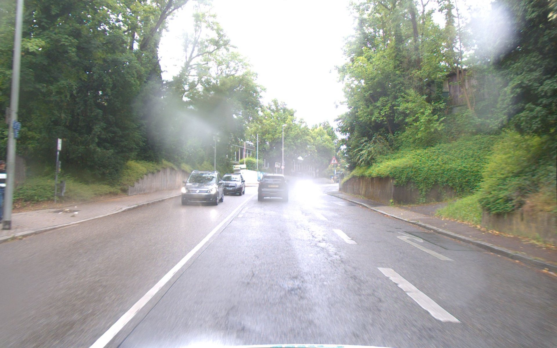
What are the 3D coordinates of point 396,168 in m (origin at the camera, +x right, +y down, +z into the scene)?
(5.95, -0.16, 24.68)

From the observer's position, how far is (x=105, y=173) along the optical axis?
972 inches

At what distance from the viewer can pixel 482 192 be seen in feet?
44.5

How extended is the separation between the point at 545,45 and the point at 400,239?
5.83m

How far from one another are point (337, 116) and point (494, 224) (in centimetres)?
2736

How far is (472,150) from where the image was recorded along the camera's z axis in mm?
23475

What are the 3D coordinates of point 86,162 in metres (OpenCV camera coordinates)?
(-9.56, -0.39, 22.71)

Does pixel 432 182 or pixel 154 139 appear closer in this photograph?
pixel 432 182

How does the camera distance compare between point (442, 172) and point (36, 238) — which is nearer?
point (36, 238)

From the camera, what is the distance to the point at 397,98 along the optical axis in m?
29.9

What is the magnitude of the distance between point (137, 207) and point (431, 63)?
1654cm

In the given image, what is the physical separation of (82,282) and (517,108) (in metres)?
11.5

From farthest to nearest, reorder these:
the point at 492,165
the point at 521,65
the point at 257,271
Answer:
the point at 492,165
the point at 521,65
the point at 257,271

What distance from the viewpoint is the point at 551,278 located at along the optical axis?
7343mm

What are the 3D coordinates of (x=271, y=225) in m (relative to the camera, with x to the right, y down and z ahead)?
(-0.33, 1.54, 13.90)

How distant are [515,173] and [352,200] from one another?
628 inches

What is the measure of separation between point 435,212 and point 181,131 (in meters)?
27.2

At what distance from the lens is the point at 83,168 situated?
24.5 metres

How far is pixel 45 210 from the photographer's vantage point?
1656cm

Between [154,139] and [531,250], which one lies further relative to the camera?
[154,139]

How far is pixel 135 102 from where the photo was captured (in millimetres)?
24981

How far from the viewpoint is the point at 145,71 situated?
97.7ft

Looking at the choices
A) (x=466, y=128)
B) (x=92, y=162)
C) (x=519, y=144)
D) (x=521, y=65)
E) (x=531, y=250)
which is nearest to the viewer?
(x=531, y=250)
